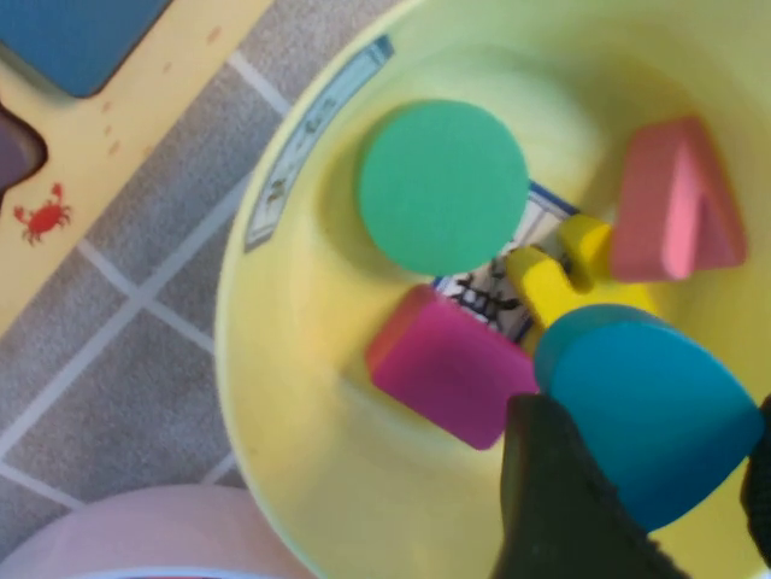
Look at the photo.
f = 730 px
Query: Need to know how long the pink triangle is before moving on. Answer in meters. Tell me briefly.
Result: Maybe 0.032 m.
Query: the green disc, width
Answer in meters. Tell me briefly.
Result: That'd be about 0.033 m.
Query: Width of the pink triangle greater than 0.051 m? Write 1 for yes and 0 for no.
Result: 0
Query: From where this photo was taken, how far away is the magenta block? Answer in meters. Tell me briefly.
Result: 0.151 m or so.
